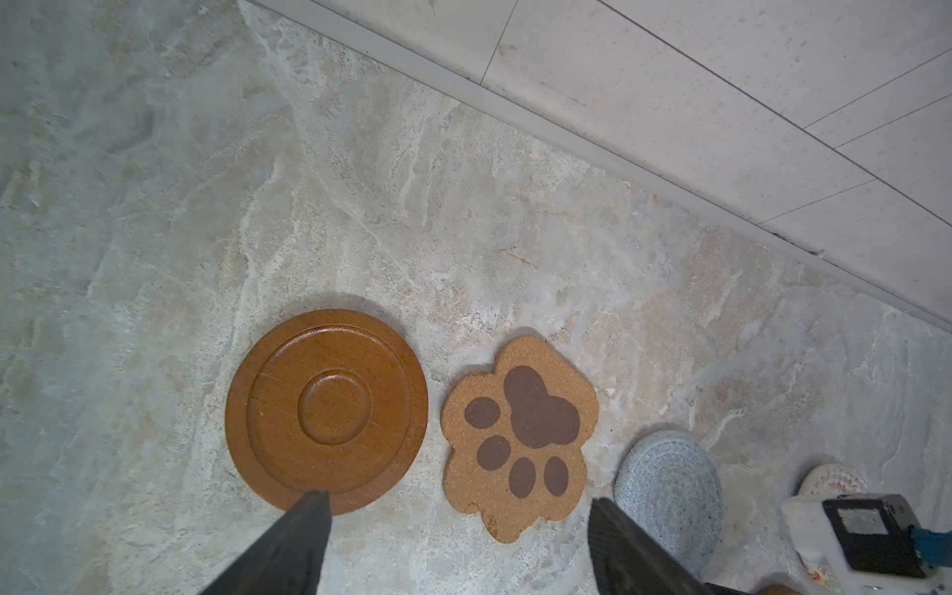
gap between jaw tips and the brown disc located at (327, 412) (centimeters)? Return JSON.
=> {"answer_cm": 12.8}
